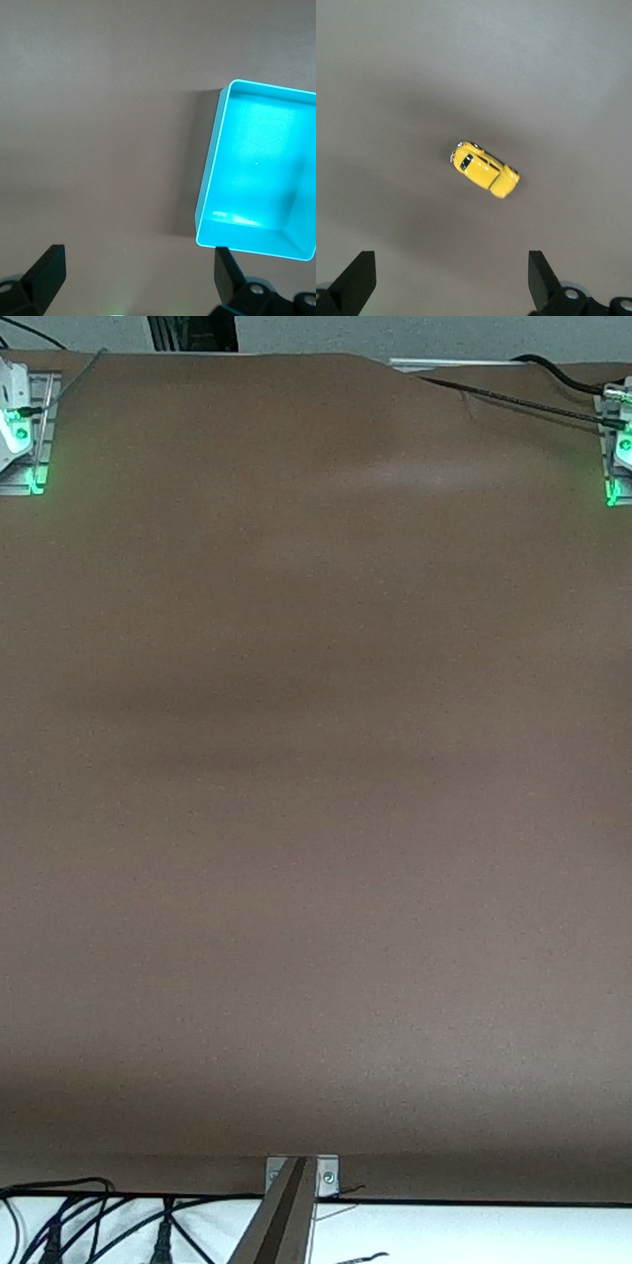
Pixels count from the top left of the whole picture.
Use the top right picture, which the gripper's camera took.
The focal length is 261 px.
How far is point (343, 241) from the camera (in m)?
0.472
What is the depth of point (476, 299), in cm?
49.4
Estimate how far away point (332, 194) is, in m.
0.442
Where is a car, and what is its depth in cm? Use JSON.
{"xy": [484, 170], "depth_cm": 37.2}
